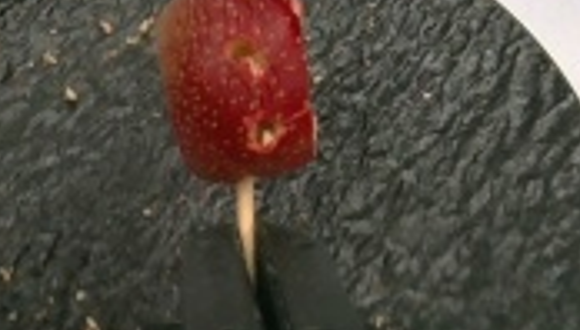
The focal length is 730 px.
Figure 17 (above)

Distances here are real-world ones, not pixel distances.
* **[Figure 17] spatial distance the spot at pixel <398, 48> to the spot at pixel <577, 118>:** 56 mm.
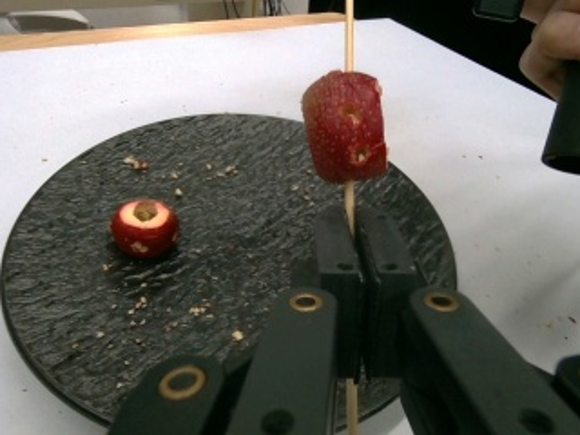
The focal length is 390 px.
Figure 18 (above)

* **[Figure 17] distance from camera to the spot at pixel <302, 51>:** 102 mm.
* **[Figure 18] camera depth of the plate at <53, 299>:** 160 mm.
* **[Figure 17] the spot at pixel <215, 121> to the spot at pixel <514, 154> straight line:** 145 mm.
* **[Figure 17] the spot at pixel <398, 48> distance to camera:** 242 mm.
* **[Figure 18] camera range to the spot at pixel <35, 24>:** 1540 mm.
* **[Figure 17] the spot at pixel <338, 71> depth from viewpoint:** 236 mm.
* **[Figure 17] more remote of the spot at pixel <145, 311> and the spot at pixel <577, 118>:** The spot at pixel <577, 118>.
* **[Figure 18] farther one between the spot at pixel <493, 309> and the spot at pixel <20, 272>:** The spot at pixel <493, 309>.
